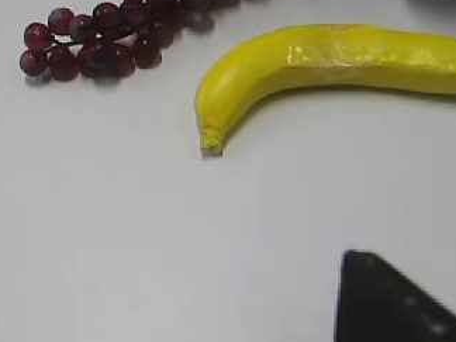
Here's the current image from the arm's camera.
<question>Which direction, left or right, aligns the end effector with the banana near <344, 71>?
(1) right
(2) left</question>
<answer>1</answer>
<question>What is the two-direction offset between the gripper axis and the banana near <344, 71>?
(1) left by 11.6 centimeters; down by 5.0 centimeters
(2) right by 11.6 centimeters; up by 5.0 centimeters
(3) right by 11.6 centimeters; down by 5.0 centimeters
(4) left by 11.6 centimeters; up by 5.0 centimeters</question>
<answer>3</answer>
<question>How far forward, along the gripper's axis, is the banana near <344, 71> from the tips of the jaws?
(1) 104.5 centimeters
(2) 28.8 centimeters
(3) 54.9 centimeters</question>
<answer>2</answer>
